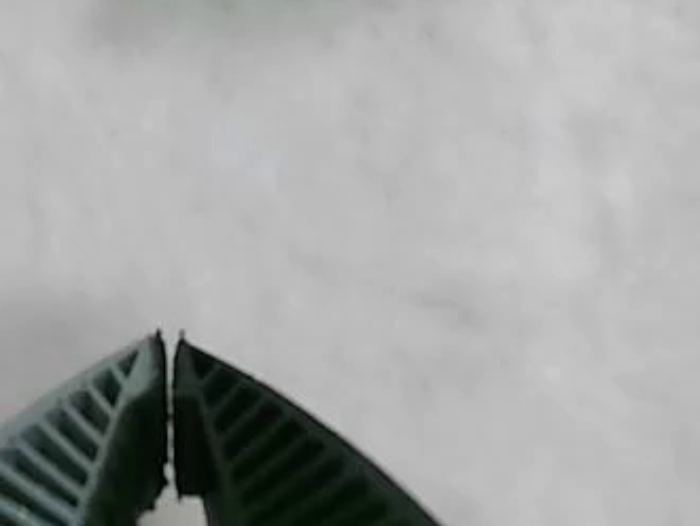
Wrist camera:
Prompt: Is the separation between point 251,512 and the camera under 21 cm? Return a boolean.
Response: true

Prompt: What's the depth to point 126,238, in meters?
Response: 0.168 m

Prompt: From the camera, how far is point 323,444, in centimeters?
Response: 11.0 cm

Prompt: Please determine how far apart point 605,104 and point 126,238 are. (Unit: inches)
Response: 3.4 in

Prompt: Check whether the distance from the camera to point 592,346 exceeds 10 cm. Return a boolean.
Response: true

